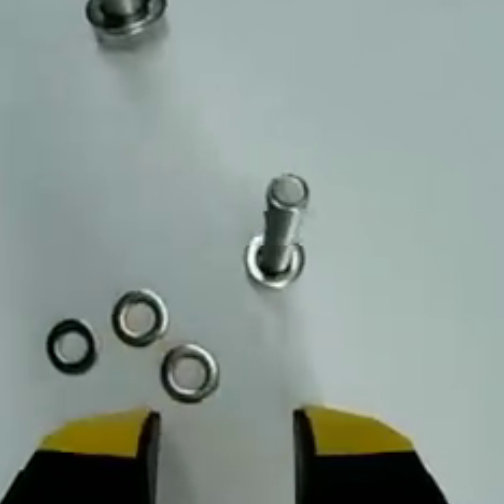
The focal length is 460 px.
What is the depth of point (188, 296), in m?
0.15
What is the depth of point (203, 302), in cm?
15.2
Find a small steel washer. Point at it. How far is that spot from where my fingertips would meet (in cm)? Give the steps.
Where the fingertips would meet: at (243, 397), depth: about 12.8 cm
Small steel washer: at (141, 298), depth: about 15.4 cm
Forward = object depth - fingertip depth = 15.4 - 12.8 = 2.6 cm
Right of the fingertips: about -3.3 cm
Down from the fingertips: about -2.5 cm
Straight-line distance = sqrt(forward^2 + right^2 + down^2) = sqrt(2.6^2 + (-3.3)^2 + (-2.5)^2) = 4.9 cm
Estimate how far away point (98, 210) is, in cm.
16.8
